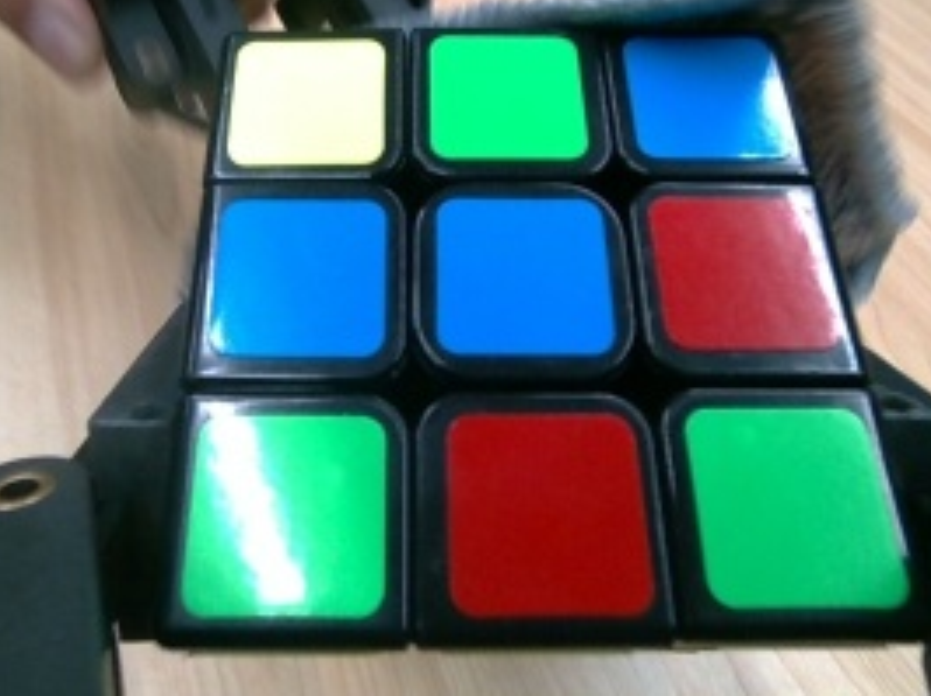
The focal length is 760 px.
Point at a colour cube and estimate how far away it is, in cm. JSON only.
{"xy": [533, 442], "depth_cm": 6.7}
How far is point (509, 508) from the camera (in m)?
0.064
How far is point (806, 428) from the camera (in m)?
0.067
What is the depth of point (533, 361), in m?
0.070
